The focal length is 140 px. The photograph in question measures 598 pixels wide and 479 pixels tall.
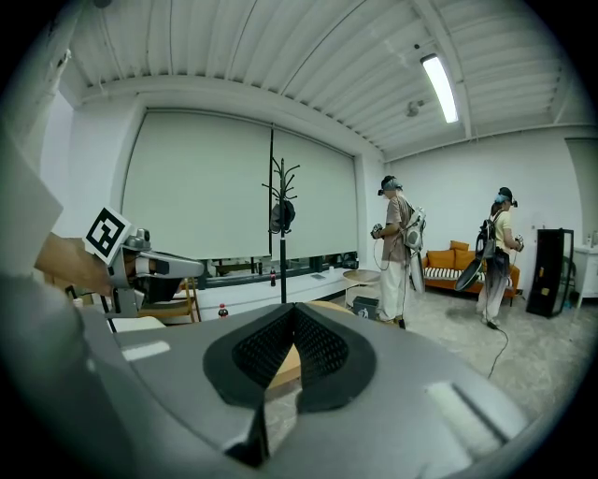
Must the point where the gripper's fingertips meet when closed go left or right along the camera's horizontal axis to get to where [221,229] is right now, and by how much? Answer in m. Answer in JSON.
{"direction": "left", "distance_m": 0.806}

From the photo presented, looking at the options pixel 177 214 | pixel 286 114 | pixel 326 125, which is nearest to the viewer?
pixel 177 214

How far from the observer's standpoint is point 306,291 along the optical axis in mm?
1777

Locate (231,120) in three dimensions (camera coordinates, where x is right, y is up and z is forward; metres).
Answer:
(-0.838, 1.486, 1.496)

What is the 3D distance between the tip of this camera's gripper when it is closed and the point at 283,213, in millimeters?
1195

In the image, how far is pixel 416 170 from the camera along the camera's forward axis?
92.74 inches

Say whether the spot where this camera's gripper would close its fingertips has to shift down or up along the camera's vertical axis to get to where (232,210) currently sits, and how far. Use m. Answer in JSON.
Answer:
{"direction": "up", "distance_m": 0.310}

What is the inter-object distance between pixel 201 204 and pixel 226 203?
0.28 meters

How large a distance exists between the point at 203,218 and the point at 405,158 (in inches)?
157.75

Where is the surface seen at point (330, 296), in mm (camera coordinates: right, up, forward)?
(540, -966, 2007)

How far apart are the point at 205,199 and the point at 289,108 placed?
165.9 centimetres

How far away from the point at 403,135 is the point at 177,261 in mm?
3596

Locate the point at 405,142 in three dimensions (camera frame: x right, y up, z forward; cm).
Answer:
(237.6, 193.0, 228.5)

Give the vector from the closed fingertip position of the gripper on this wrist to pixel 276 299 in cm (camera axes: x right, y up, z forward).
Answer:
(-21.1, -74.2, 146.4)

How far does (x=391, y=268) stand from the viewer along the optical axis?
123.8cm

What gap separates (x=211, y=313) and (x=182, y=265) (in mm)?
1470

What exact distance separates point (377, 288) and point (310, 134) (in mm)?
2620

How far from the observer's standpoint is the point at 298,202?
1.96 meters

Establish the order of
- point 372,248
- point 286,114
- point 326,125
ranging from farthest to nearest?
point 372,248 → point 326,125 → point 286,114

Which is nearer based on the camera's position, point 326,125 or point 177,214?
point 177,214

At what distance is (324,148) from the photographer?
7.418 ft

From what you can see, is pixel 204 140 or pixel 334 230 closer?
pixel 204 140

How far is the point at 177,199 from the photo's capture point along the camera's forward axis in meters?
1.25

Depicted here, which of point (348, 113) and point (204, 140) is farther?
point (348, 113)

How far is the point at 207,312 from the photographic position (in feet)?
3.94

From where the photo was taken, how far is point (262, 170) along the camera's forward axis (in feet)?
5.64

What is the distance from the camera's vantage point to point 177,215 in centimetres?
124.6
